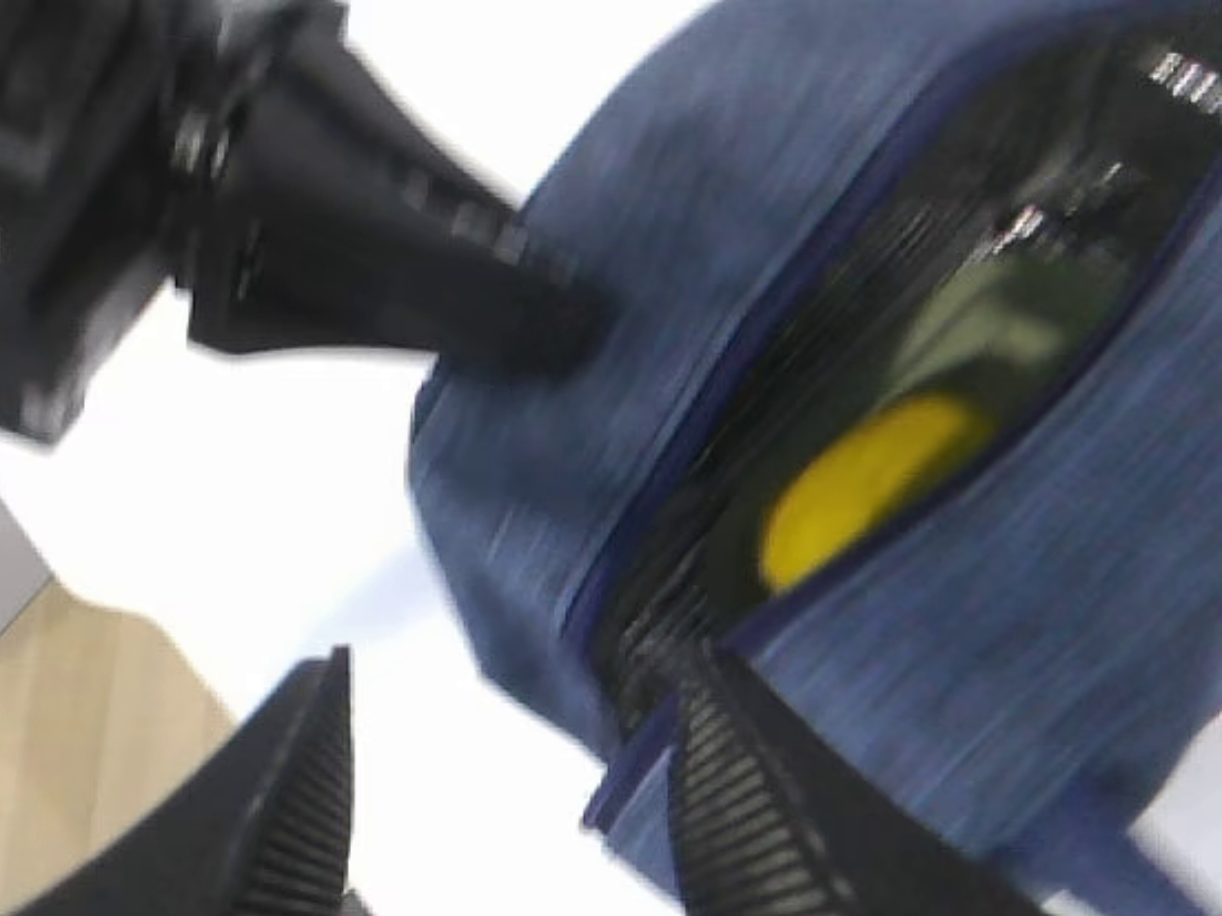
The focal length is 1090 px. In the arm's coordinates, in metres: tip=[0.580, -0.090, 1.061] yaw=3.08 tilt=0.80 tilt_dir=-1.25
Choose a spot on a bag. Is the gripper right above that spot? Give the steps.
Bag: pixel (819, 375)
Where the gripper would land: (776, 792)
Offset right in the picture ≈ 0.032 m
Offset up in the picture ≈ 0.077 m
Picture right, in the arm's axes = (cos(yaw), sin(yaw)) = (cos(3.08), sin(3.08)) = (-0.998, 0.062)
Picture up, in the arm's axes = (-sin(yaw), cos(yaw)) = (-0.062, -0.998)
Move = offset right * picture right + offset up * picture up = 0.032 * (-0.998, 0.062) + 0.077 * (-0.062, -0.998) = (-0.037, -0.075) m
Target = tip + move = (0.580, -0.090) + (-0.037, -0.075) = (0.543, -0.165) m
Length of the move = sqrt((-0.037)^2 + (-0.075)^2) = 0.084 m
Lined up (within 0.02 m)? 0.084 >= 0.02, so no
